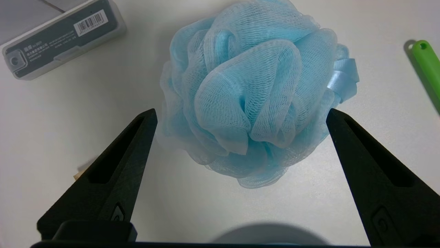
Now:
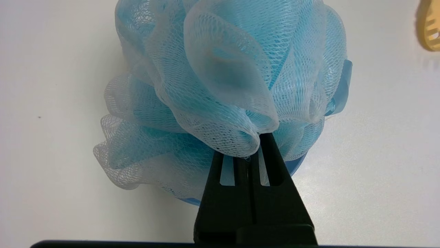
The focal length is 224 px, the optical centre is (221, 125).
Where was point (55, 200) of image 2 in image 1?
out of view
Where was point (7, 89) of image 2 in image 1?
out of view
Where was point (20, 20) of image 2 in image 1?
out of view
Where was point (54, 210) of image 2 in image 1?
out of view
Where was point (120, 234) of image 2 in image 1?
out of view
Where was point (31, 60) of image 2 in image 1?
out of view
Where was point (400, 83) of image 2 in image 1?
out of view
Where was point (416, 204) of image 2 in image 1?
out of view
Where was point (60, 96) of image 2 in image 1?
out of view
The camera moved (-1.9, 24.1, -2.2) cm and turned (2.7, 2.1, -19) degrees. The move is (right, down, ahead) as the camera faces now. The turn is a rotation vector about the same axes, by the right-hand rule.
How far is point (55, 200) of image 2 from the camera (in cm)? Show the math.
Match in image 1: out of view, so can't triangulate
Depth ≈ 26.6 cm
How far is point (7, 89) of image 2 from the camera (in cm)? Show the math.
Match in image 1: out of view, so can't triangulate
Depth ≈ 26.8 cm
